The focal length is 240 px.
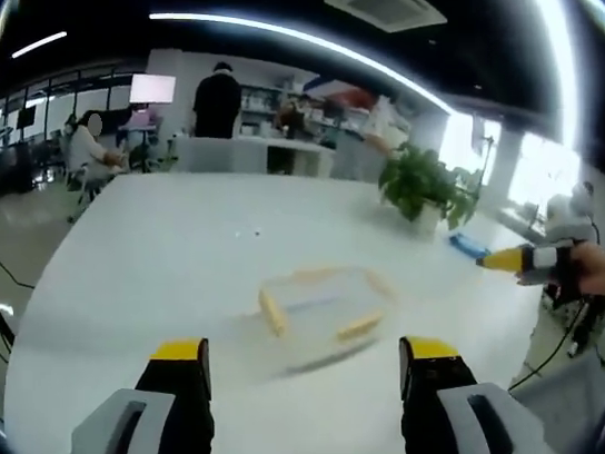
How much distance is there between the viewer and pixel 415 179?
0.689m

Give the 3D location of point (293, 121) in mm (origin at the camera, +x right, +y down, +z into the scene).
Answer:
(-149, -1627, 3409)

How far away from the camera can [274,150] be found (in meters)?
3.175

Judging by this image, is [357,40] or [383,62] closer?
[357,40]

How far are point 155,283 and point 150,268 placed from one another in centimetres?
4.5

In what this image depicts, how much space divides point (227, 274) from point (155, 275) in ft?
0.442

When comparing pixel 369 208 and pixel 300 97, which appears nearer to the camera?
pixel 369 208

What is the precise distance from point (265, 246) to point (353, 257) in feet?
0.668

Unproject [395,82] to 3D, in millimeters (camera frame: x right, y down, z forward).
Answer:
(1931, -3024, 4005)

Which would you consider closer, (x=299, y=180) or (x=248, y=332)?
(x=248, y=332)

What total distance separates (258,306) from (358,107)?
508.5 centimetres

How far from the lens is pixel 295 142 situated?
2.988 metres

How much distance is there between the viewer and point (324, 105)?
3723mm

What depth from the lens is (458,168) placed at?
0.697 meters

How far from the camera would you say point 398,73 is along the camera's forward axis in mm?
3390

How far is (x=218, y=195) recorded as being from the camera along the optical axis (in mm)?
770

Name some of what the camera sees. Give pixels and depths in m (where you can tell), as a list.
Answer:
- yellow latch (273,311): 0.251 m
- white table (165,263): 0.388 m
- blue packet (465,244): 0.710 m
- clear plastic container (320,309)
- potted plant (427,189): 0.674 m

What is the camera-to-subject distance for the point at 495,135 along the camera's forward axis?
311.1cm
